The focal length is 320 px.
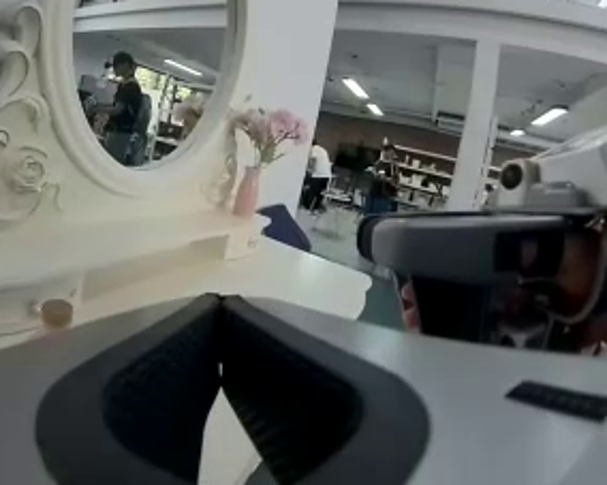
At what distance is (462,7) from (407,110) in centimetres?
368.2

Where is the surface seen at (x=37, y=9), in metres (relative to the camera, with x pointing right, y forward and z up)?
(-0.322, 0.236, 0.276)

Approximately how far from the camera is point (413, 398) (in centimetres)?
6.5

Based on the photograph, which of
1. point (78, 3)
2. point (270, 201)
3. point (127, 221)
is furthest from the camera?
point (270, 201)

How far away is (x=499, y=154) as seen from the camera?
570.1 cm

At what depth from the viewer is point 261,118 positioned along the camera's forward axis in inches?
27.73

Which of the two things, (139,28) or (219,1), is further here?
(219,1)

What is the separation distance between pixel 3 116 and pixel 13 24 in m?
0.128

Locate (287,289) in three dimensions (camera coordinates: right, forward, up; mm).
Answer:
(-34, 750, -105)

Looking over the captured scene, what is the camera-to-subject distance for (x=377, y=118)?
21.228ft

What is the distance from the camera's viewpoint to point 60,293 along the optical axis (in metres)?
0.360

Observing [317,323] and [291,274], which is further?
[291,274]

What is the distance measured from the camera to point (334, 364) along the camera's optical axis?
0.079 m

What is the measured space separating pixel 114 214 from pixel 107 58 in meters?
0.289

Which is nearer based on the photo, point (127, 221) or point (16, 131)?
point (16, 131)

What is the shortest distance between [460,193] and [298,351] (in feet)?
10.577

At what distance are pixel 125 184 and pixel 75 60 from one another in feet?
0.784

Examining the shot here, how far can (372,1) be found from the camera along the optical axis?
9.333 ft

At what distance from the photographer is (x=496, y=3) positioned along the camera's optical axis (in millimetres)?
2389

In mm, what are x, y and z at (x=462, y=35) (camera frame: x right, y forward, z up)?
(1648, 2664, 1825)

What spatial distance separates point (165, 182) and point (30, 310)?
1.227ft

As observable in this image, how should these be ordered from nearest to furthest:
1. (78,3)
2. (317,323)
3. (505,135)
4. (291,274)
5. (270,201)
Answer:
1. (317,323)
2. (78,3)
3. (291,274)
4. (270,201)
5. (505,135)

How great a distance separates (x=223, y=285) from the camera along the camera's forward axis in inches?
26.30
